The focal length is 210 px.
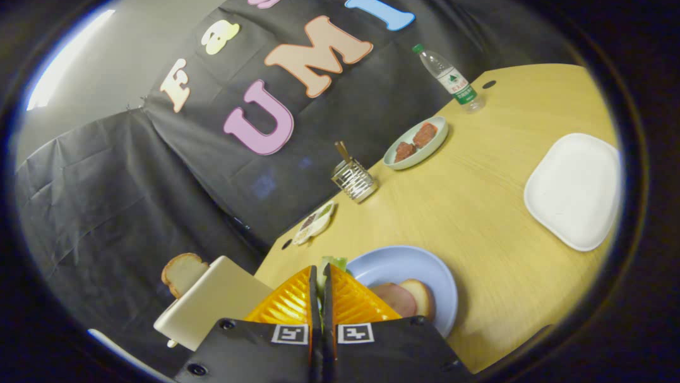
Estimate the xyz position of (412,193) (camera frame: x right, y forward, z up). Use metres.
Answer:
(0.134, 0.367, -0.005)

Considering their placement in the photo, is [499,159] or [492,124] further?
[492,124]

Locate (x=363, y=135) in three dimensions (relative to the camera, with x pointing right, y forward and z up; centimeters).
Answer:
(9.3, 77.7, 24.8)

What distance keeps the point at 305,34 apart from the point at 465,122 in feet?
2.421

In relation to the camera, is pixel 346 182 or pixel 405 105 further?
pixel 405 105

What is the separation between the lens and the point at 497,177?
0.697 feet

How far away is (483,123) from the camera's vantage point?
0.338 meters

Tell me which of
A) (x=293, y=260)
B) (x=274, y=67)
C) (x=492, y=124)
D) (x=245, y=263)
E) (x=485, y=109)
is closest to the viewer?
(x=492, y=124)

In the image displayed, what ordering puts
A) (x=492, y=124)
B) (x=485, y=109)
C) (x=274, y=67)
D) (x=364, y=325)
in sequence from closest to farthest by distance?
(x=364, y=325)
(x=492, y=124)
(x=485, y=109)
(x=274, y=67)

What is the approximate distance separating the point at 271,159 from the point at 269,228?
0.406m

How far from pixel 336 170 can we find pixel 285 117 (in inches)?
15.83

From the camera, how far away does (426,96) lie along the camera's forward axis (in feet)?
2.211

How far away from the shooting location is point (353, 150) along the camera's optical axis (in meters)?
0.805

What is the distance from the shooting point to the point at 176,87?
75.7cm

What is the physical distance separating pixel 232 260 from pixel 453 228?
0.937 m

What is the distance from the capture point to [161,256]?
58.1cm

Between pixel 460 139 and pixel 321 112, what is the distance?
55.5cm

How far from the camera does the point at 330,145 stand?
2.649 ft

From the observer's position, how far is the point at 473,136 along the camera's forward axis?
336mm

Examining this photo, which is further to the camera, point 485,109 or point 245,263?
point 245,263

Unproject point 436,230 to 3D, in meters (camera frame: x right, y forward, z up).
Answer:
(0.124, 0.240, -0.057)

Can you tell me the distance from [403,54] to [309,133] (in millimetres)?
544

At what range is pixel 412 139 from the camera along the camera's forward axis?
1.739 feet
